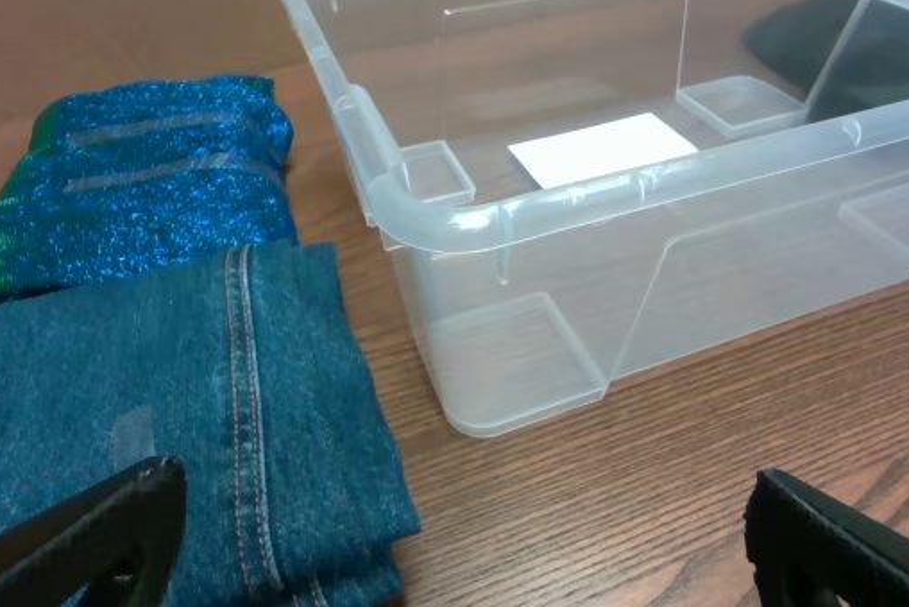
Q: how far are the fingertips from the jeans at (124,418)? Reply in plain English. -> Measured from the fingertips, the jeans at (124,418) is 16.3 centimeters away.
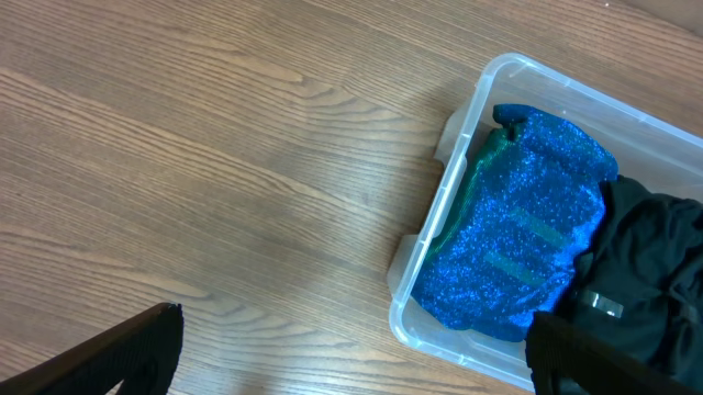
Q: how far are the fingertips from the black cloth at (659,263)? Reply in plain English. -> Measured from the fingertips, the black cloth at (659,263) is 36.4 centimeters away.
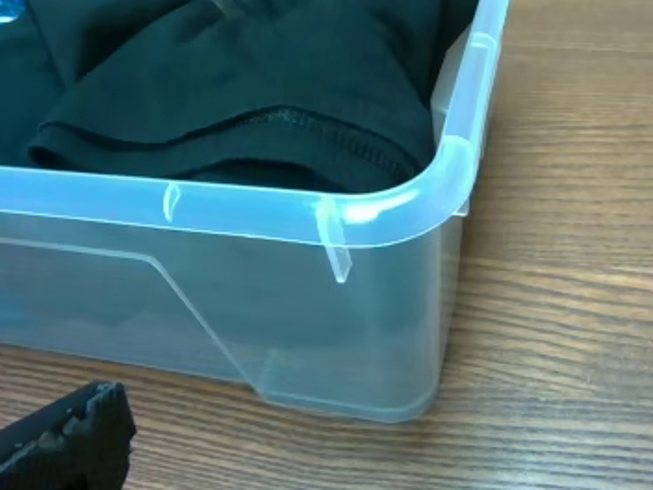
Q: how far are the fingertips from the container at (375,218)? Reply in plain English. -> Measured from the fingertips, the container at (375,218) is 5.6 centimeters away.
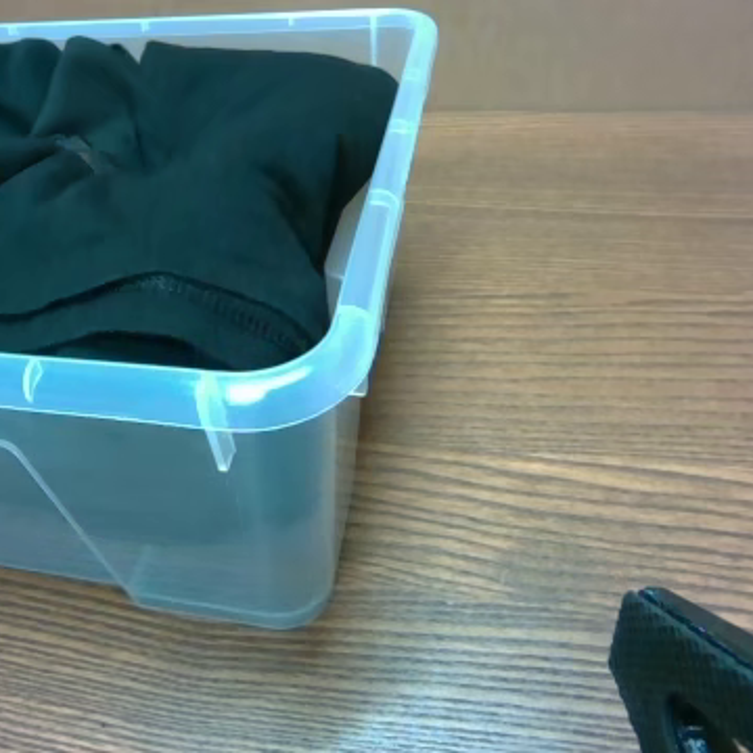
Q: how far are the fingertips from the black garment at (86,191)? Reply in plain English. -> Measured from the fingertips, the black garment at (86,191) is 15.4 centimeters away.
